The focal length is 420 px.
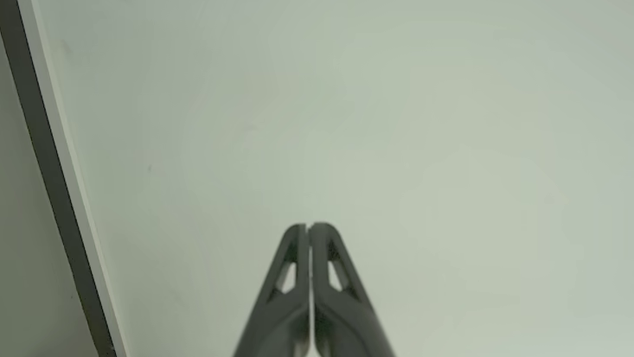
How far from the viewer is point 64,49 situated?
2.108 ft

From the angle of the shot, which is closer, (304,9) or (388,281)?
(304,9)

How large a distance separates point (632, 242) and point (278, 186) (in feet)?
2.098

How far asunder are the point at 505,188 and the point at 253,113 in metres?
0.438

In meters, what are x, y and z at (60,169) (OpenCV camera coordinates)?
(-0.446, -0.015, 0.713)

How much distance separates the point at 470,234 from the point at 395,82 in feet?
1.008

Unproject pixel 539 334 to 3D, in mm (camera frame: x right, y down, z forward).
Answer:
(447, 314, 843)

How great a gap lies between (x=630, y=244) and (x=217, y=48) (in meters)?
0.786

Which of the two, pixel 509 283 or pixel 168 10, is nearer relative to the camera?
pixel 168 10

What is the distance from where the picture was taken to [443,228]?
0.757 metres

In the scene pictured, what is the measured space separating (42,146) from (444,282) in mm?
758

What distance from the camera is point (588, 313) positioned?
820 mm

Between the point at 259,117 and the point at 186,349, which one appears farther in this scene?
the point at 186,349

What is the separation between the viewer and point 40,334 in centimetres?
70.2

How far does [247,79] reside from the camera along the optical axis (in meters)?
0.662

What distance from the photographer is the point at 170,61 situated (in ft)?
2.134

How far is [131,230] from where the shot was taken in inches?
30.10

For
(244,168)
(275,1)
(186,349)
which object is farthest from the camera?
(186,349)

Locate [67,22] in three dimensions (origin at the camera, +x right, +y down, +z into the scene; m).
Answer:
(-0.377, -0.236, 0.629)

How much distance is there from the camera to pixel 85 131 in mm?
693

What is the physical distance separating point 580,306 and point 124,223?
34.76 inches

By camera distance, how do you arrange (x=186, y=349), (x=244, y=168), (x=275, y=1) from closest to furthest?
1. (x=275, y=1)
2. (x=244, y=168)
3. (x=186, y=349)

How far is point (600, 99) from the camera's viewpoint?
2.175 ft
